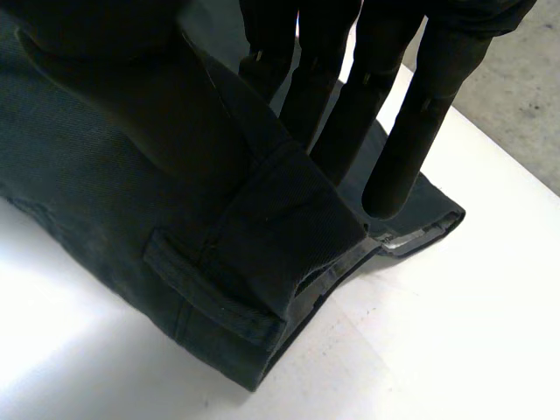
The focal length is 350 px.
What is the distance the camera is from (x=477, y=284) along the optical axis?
299 mm

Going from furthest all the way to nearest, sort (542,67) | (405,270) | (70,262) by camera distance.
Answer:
(542,67) → (405,270) → (70,262)

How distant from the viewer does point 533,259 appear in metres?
0.36

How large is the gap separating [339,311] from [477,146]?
43.7 cm

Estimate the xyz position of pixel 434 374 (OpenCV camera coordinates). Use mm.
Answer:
(102, 108, 221)

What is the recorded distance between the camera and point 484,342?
258mm

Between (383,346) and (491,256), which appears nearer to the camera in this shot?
(383,346)

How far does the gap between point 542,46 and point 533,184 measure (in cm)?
21.3

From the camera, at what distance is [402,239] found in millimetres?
296

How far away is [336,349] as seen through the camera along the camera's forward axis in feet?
0.68

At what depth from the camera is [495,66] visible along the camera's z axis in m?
0.58

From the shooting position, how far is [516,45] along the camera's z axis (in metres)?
0.55

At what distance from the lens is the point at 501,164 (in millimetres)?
521

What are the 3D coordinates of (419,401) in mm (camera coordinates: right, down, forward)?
(86, 117, 206)

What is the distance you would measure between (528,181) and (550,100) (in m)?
0.14

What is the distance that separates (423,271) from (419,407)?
0.11 metres

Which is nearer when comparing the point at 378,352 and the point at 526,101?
the point at 378,352

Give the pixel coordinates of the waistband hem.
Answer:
[220,254]
